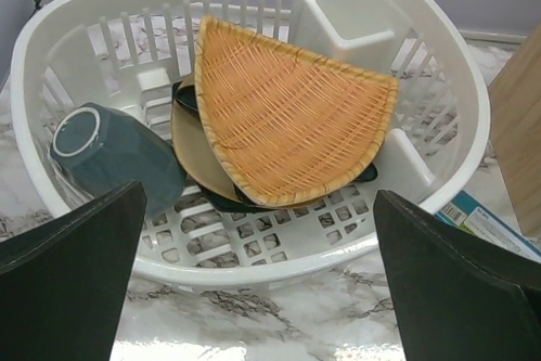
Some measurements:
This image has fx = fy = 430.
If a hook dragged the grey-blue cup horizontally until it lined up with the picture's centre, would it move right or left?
right
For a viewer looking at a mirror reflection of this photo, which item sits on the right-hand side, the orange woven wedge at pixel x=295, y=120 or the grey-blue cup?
the grey-blue cup
